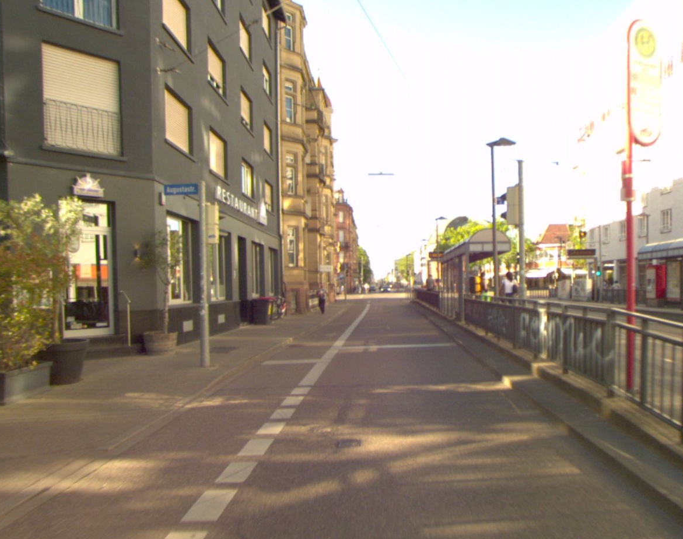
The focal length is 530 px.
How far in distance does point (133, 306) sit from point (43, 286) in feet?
15.8

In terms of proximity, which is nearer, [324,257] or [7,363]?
[7,363]

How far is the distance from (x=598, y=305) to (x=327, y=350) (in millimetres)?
18168

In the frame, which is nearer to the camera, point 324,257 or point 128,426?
point 128,426

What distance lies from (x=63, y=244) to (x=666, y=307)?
78.7 feet

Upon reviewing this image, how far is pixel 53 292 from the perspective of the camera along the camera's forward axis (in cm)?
806

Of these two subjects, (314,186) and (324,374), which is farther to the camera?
(314,186)

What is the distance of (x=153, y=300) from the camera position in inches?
486

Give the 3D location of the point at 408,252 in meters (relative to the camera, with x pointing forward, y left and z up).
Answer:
(51.09, -6.65, 1.53)

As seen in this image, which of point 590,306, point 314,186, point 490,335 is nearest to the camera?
point 490,335

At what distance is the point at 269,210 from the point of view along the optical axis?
2499cm

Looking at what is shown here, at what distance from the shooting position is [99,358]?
9360 millimetres

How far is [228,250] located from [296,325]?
479cm

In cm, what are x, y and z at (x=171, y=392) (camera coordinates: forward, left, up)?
(872, 272, -201)

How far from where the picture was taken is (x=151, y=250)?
12133 mm

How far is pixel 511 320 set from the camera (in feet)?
32.2

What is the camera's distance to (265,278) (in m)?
24.0

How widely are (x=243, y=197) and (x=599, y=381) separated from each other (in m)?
16.8

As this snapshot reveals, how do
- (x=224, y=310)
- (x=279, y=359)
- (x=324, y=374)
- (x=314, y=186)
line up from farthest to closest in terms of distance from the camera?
(x=314, y=186)
(x=224, y=310)
(x=279, y=359)
(x=324, y=374)

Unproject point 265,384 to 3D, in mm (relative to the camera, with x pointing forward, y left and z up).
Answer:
(9476, 1322, -2065)

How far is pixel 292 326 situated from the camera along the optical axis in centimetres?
2124

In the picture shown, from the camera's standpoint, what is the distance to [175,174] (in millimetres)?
13898

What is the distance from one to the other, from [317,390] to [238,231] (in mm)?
11889
